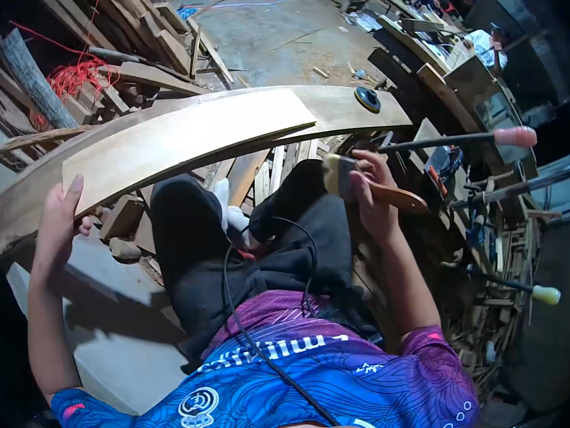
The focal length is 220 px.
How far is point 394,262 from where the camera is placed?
332mm

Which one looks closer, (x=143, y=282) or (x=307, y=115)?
(x=307, y=115)

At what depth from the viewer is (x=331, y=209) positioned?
537mm

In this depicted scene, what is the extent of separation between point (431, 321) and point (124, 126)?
0.672 meters

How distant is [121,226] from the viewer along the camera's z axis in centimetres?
73.2

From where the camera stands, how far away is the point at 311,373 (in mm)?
197

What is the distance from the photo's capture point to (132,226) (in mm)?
838

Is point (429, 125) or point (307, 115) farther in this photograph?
point (429, 125)

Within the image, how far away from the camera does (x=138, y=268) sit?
79.0cm

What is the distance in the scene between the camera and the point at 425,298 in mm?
312

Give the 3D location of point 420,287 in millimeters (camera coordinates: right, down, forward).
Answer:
(239, 127, 317)

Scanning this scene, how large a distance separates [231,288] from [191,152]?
0.270 metres

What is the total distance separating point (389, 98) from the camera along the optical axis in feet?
2.000

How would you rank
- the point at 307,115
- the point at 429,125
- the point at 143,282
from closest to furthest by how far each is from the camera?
the point at 307,115 → the point at 429,125 → the point at 143,282

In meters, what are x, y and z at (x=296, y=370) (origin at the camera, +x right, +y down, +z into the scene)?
(0.013, 0.179, 0.205)

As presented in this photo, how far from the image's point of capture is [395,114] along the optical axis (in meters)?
0.579

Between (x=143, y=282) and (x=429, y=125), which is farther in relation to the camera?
(x=143, y=282)

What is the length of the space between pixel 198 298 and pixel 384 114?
2.239 ft

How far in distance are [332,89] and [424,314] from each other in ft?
1.808

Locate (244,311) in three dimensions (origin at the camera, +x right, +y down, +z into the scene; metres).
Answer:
(-0.077, 0.188, 0.391)

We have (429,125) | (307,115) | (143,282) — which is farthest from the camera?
(143,282)

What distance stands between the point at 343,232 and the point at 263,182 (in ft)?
1.945

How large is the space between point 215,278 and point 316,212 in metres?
0.271
